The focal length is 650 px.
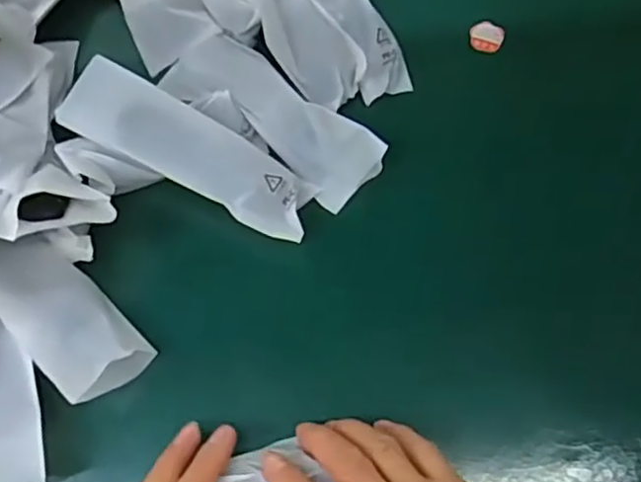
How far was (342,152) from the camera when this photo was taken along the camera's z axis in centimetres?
40.3

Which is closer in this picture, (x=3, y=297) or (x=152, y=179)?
(x=3, y=297)

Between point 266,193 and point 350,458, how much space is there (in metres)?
0.16

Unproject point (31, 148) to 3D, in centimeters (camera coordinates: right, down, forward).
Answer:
(-16.5, -5.3, 37.3)

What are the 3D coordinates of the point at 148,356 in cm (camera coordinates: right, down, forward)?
(-10.0, 6.7, 37.7)

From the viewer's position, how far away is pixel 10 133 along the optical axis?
0.38 m

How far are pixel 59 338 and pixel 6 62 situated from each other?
6.83 inches

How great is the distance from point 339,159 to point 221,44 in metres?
0.11

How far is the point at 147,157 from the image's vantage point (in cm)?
38.4

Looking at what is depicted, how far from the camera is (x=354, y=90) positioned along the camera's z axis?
427mm

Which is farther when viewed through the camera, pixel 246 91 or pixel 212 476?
pixel 246 91

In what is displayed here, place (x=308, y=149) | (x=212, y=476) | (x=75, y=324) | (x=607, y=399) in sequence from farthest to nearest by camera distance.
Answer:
(x=607, y=399) > (x=308, y=149) > (x=75, y=324) > (x=212, y=476)

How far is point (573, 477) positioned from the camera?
1.178 feet

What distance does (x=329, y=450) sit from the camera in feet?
1.07

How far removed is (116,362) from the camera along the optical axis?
35.5cm

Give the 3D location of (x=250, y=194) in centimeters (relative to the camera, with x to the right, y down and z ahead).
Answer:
(-4.1, -2.8, 38.2)

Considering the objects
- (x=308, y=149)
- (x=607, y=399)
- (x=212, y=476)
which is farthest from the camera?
(x=607, y=399)

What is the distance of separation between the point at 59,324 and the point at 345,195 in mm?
182

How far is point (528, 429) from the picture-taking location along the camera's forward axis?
0.52 meters

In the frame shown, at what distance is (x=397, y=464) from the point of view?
0.32 m

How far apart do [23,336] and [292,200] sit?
16.9cm

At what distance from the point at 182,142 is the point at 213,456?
0.587ft
